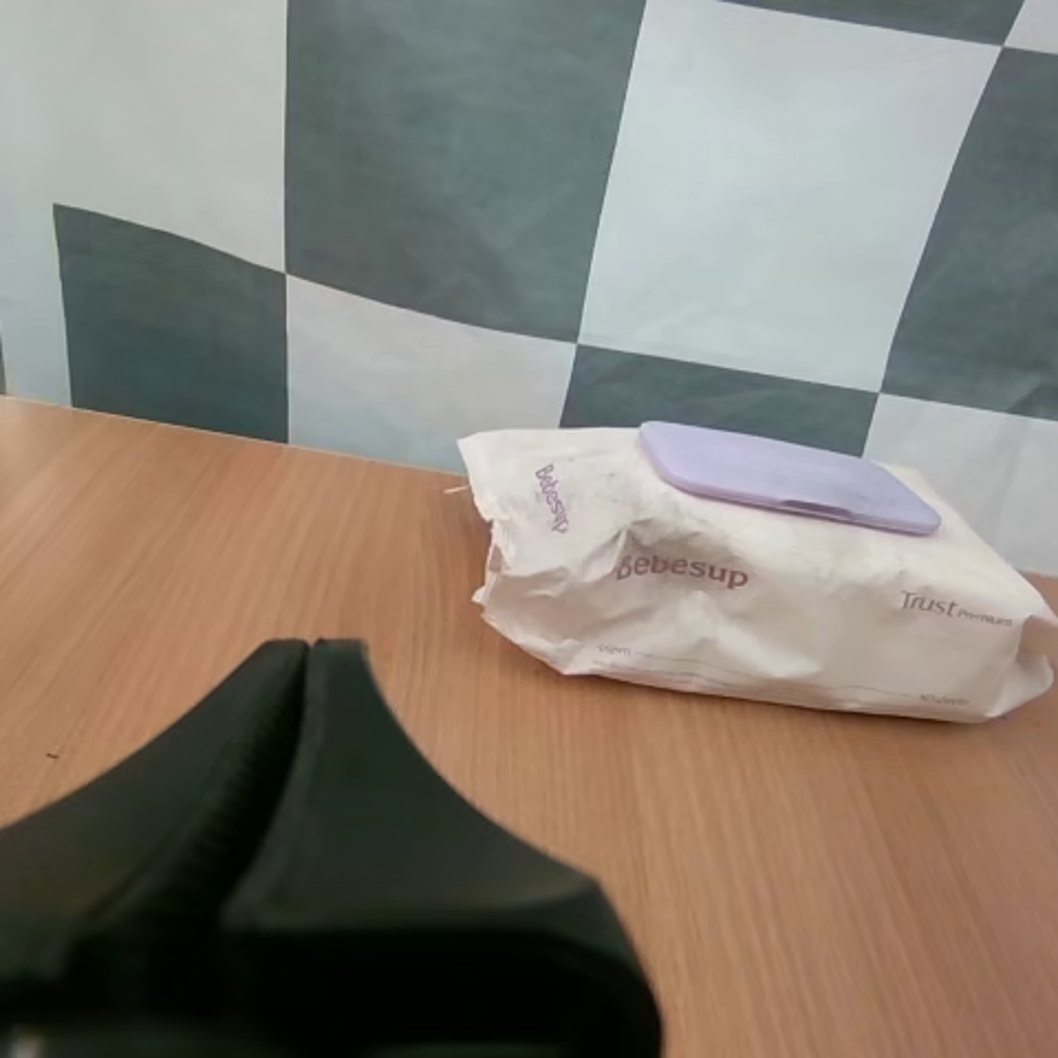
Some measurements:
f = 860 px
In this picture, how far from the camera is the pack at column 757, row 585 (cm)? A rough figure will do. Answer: 30
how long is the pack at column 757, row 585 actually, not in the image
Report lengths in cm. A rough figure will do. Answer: 20
